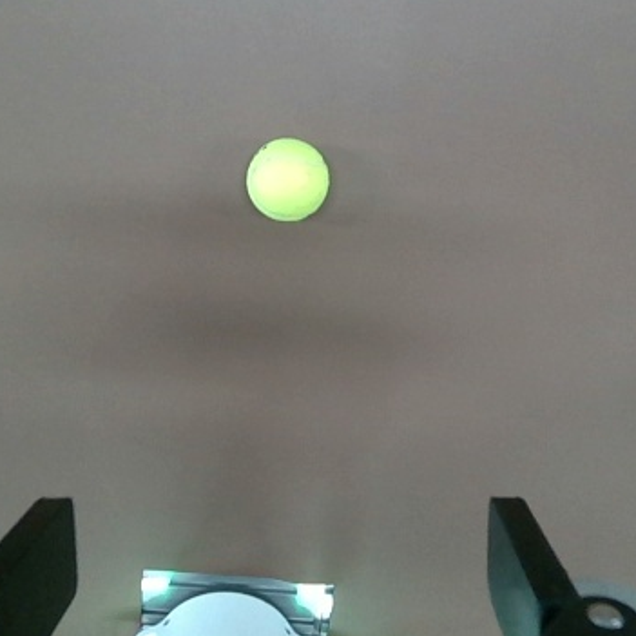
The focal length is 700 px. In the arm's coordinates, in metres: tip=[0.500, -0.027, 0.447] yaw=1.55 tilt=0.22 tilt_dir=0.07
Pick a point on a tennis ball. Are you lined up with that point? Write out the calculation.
Tennis ball: at (289, 176)
Spot straight below the gripper: (303, 167)
Error right in the image ≈ -0.011 m
Error up in the image ≈ -0.006 m
Image right, in the arm's axes = (cos(yaw), sin(yaw)) = (cos(1.55), sin(1.55)) = (0.021, 1.000)
Image up, in the arm's axes = (-sin(yaw), cos(yaw)) = (-1.000, 0.021)
Move = error right × image right + error up × image up = -0.011 × (0.021, 1.000) + (-0.006) × (-1.000, 0.021) = (0.006, -0.011) m
Goal = tip + move = (0.500, -0.027) + (0.006, -0.011) = (0.506, -0.038) m
Length of the move = √(0.006² + (-0.011)²) = 0.013 m
Lined up (within 0.02 m)? 0.013 < 0.02, so yes
